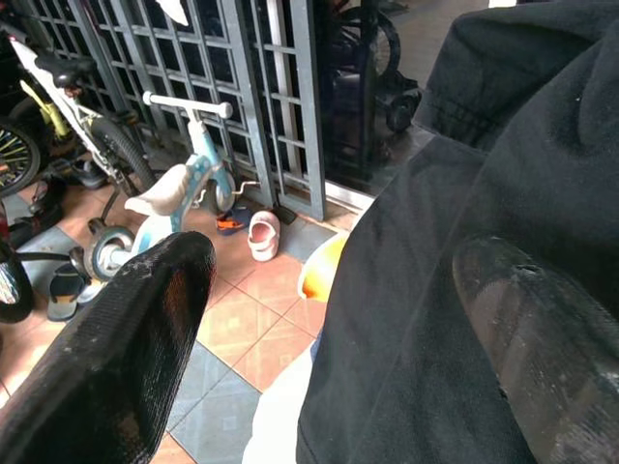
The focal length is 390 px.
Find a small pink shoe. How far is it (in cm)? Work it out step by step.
Location: (260, 233)
Edges: (264, 211), (264, 261)
Size in pixels = 261 - 211 = 50 px
Physical size: about 15.6 cm
Distance = focal length * physical size / size in pixels = 390 * 15.6 / 50 = 121.7 cm
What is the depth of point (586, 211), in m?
0.10
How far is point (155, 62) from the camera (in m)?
1.28
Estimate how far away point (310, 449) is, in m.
0.19
